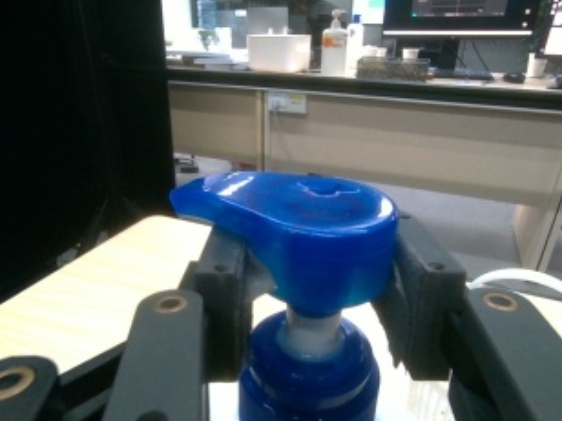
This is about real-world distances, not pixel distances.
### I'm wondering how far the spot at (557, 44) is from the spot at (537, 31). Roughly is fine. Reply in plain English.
About 0.1m apart.

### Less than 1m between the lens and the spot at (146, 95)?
No.

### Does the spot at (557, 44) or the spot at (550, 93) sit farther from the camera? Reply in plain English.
The spot at (557, 44) is the more distant one.

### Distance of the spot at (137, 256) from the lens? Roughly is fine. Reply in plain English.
It's about 0.6m away.

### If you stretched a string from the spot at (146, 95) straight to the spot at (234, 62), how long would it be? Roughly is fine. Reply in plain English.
About 0.5m apart.

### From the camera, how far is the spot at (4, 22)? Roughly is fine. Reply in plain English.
Its depth is about 1.1m.

